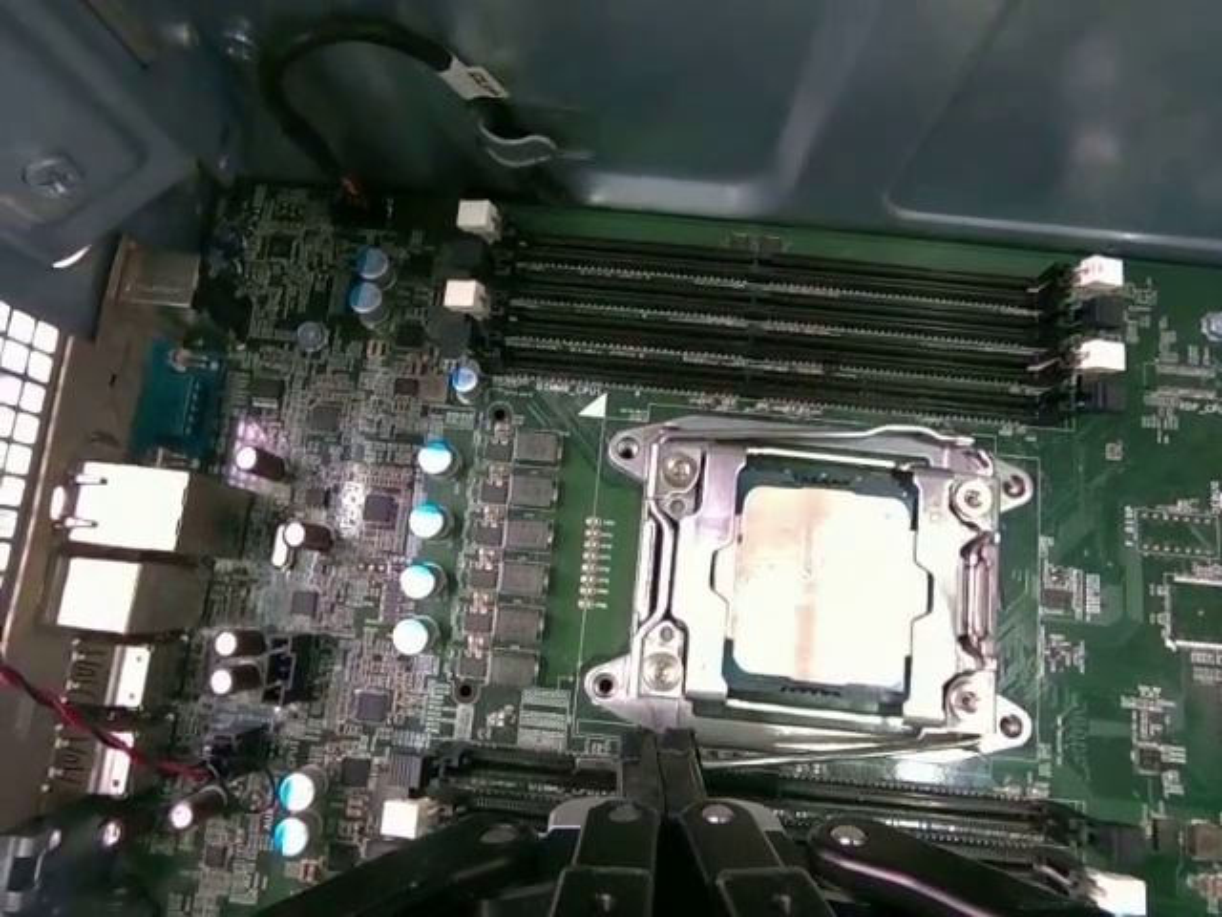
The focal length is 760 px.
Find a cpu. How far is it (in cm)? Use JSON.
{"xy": [821, 577], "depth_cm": 17.2}
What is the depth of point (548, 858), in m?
0.102
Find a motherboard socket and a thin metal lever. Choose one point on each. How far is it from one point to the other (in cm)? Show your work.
Motherboard socket: pixel (661, 554), depth ≈ 17.7 cm
Thin metal lever: pixel (841, 746), depth ≈ 17.2 cm
Difference in the image plane ≈ 5.9 cm
Depth difference = 17.7 − 17.2 = 0.5 cm
Distance = √(difference in the image plane² + depth difference²) = √(5.9² + 0.5²) = 5.9 cm
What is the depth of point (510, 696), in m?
0.176
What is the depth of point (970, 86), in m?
0.143
